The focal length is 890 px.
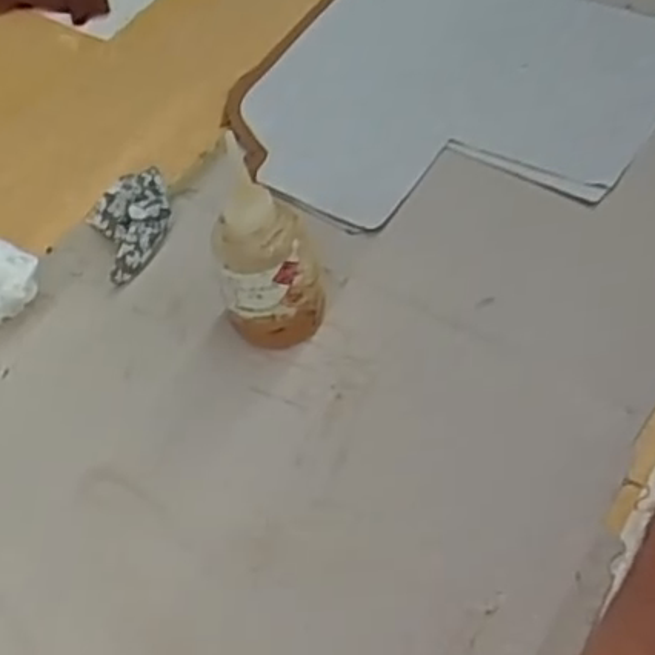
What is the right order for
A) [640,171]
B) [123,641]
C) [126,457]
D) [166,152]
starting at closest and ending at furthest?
[123,641], [126,457], [640,171], [166,152]

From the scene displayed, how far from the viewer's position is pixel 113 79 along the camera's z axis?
2.458ft

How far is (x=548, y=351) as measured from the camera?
568mm

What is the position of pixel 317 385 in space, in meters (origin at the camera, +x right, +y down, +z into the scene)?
(-0.007, 0.037, 0.571)

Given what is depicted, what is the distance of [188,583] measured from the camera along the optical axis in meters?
0.518

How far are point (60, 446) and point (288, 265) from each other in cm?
19.0

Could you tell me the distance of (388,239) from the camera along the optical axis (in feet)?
2.068

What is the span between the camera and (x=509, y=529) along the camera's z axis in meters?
0.511

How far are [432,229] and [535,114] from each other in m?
0.136

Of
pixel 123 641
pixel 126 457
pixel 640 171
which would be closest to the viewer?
pixel 123 641

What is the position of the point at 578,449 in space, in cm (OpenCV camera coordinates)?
(14.7, 7.1, 53.3)

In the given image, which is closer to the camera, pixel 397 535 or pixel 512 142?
pixel 397 535

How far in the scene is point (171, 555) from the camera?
0.528 m

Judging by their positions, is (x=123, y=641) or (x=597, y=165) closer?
(x=123, y=641)

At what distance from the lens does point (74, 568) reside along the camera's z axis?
1.731ft

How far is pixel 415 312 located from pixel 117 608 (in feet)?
0.851

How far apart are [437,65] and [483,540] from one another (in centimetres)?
38.7

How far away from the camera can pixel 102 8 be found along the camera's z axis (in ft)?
2.653

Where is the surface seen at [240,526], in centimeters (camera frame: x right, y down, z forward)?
(-5.2, 11.8, 53.2)

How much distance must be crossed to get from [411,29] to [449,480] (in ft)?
1.281

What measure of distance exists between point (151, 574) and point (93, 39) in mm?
493

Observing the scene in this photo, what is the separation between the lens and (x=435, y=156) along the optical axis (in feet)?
2.178

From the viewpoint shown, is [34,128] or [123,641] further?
[34,128]
